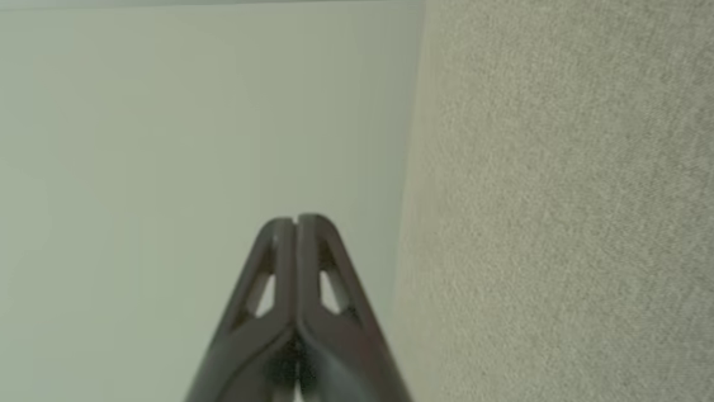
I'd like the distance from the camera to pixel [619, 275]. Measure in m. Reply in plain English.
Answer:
Looks like 0.227 meters.
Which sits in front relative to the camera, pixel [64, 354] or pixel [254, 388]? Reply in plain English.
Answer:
That would be pixel [254, 388].
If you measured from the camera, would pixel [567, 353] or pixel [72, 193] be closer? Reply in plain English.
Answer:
Pretty sure it's pixel [567, 353].
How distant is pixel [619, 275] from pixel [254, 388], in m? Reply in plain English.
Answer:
~0.183 meters
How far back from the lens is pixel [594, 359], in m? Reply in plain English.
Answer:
Somewhere near 0.247 meters.
